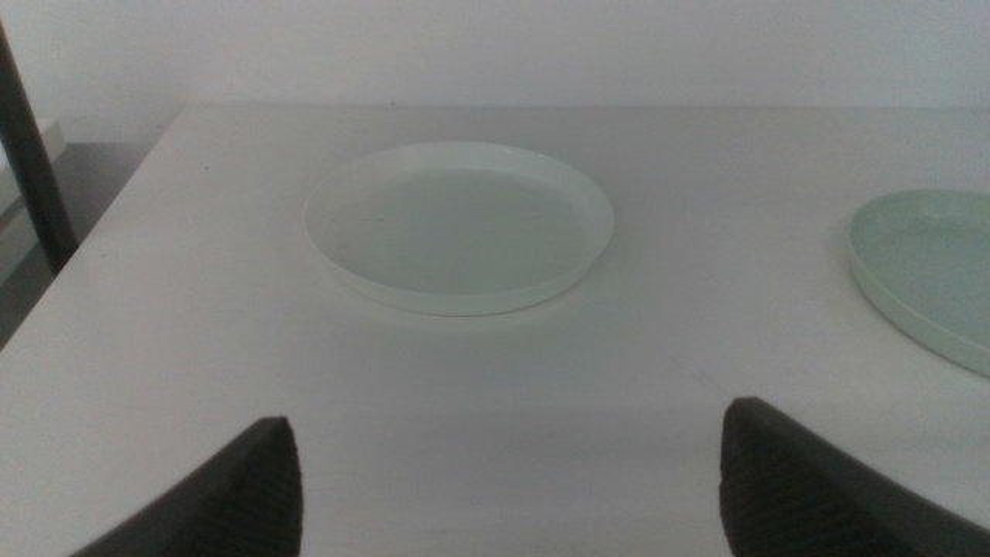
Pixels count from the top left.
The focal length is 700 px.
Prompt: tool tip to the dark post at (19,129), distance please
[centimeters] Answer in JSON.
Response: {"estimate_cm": 36.5}

